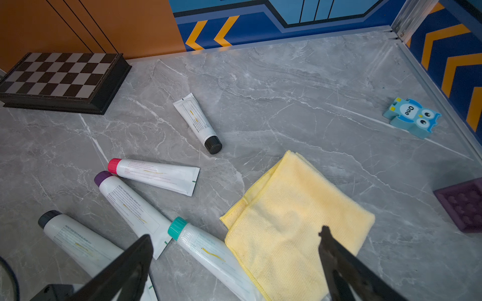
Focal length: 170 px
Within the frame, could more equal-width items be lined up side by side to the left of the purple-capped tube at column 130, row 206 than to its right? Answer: No.
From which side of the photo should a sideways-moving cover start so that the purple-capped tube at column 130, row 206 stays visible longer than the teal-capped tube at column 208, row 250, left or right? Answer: Right.
